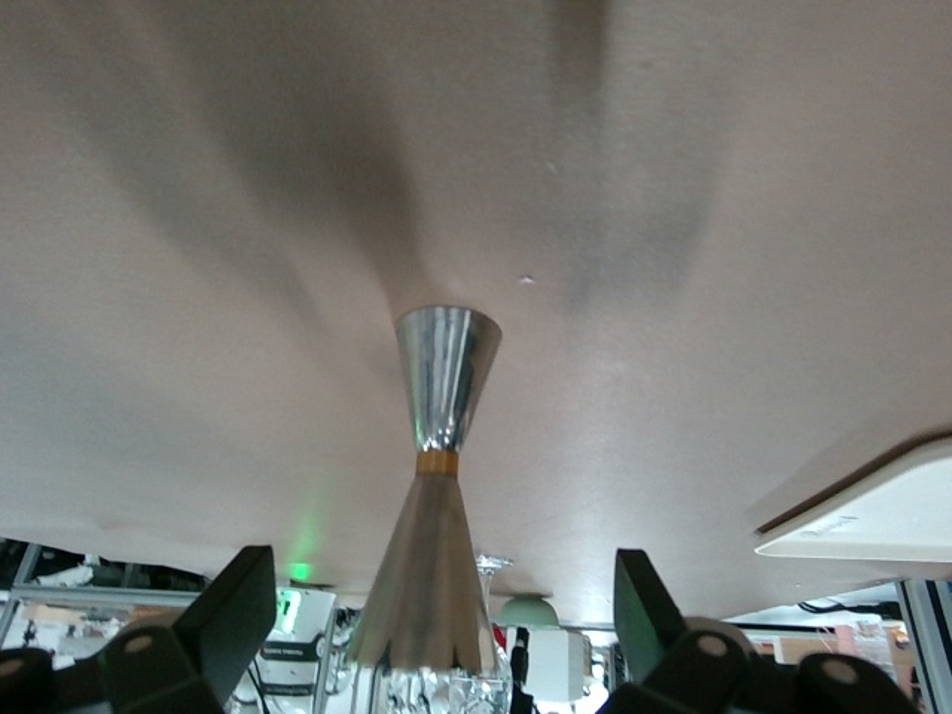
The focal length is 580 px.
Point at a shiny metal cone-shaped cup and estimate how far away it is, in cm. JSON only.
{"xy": [424, 621], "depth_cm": 15.8}
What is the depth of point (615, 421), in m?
0.29
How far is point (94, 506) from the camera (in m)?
0.56
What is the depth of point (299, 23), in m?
0.11
